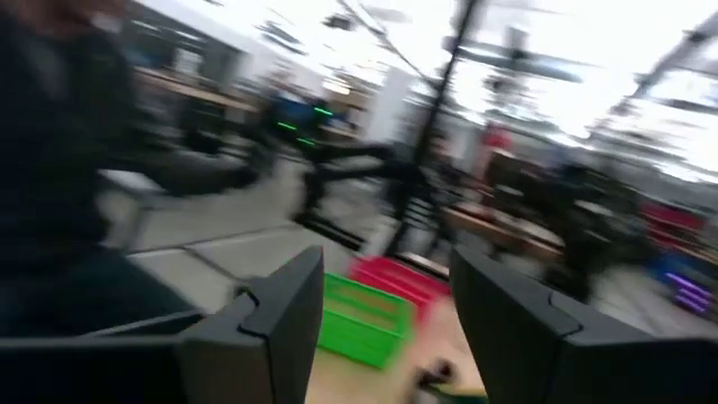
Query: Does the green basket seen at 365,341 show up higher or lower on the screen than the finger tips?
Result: The green basket seen at 365,341 is lower in the image.
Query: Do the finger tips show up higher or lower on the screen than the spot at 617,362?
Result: In the image, the finger tips appear higher than the spot at 617,362.
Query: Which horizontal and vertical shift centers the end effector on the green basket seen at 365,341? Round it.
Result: Just 0 cm to the left and 26 cm down.
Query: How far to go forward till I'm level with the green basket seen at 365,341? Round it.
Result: 26 cm in the pointing direction.
